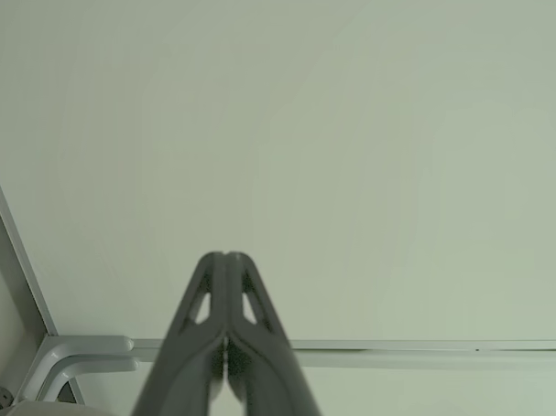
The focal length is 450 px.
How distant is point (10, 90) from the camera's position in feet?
1.992

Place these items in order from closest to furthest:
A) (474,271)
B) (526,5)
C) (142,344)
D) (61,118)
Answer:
(526,5) < (61,118) < (474,271) < (142,344)

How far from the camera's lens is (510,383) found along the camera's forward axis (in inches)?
37.87

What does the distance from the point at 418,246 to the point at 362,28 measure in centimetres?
36.0

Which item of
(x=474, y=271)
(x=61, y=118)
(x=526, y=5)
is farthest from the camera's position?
(x=474, y=271)

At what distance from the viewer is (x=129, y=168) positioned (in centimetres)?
68.1

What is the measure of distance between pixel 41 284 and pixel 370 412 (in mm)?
770

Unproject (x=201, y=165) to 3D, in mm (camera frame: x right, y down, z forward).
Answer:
(-115, -65, 683)

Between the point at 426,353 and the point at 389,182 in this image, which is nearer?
the point at 389,182

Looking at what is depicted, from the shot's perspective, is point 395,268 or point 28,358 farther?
point 28,358

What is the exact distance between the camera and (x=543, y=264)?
0.785 meters

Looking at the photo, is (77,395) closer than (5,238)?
No

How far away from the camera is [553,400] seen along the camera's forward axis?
0.988 metres

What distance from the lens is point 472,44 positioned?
1.926ft

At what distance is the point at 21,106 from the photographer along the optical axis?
0.621 m

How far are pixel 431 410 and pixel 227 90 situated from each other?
83.3cm

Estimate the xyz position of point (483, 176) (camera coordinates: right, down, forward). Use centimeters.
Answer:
(29.0, -4.3, 68.8)

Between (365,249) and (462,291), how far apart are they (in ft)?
0.640

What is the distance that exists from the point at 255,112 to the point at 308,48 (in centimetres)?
10.8

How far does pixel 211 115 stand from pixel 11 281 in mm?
560

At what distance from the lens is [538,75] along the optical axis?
1.992 ft

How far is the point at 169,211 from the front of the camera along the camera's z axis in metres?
0.724

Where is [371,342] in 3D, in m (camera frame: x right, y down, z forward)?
(0.184, 0.267, 0.903)
